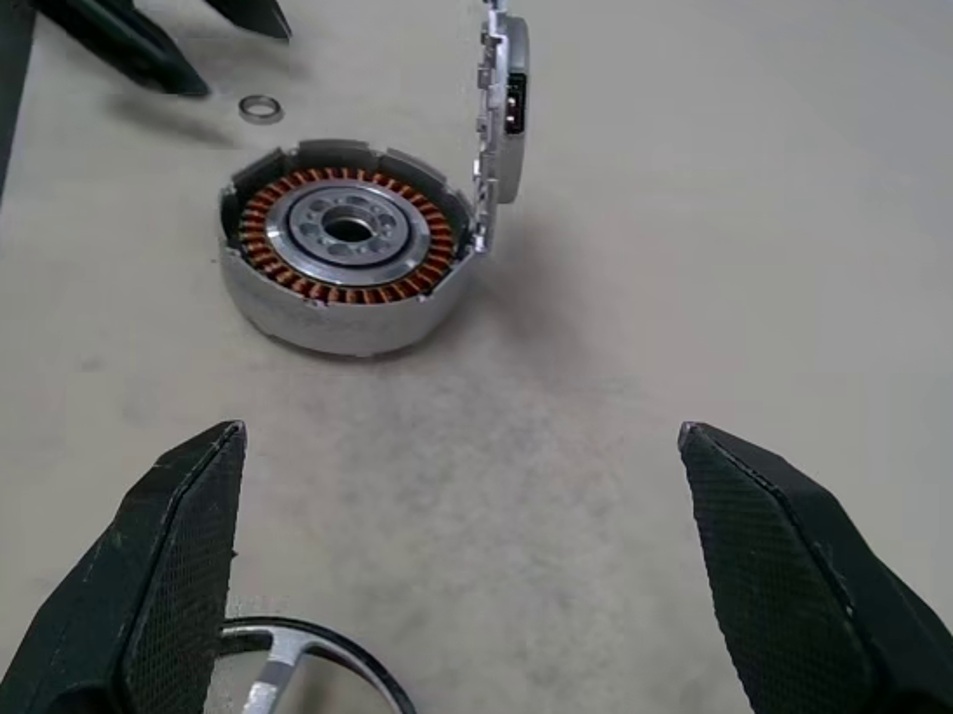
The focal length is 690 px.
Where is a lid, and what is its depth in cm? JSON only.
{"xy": [502, 67], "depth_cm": 16.7}
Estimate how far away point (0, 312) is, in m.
0.205
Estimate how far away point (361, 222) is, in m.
0.234
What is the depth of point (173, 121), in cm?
28.4
